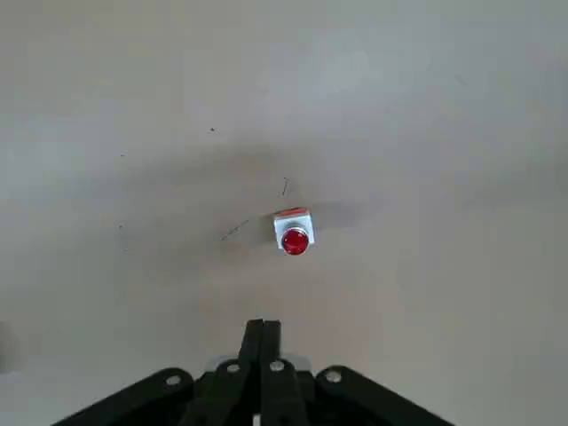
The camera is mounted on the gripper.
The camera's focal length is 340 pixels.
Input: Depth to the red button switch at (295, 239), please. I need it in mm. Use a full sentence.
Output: Seen from the camera, the red button switch at (295, 239) lies at a depth of 321 millimetres.
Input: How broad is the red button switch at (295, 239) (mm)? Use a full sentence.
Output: The physical width of the red button switch at (295, 239) comes out to 25 millimetres.
